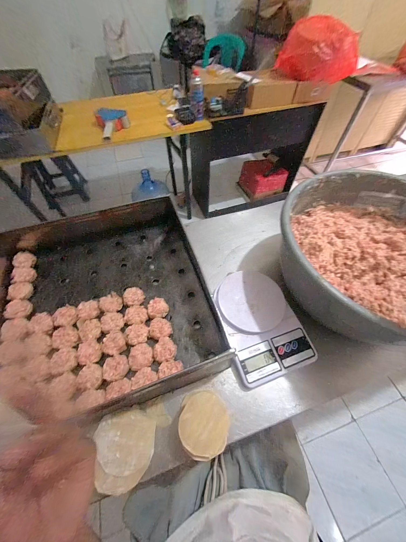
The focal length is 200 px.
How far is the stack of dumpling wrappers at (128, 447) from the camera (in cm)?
30.4
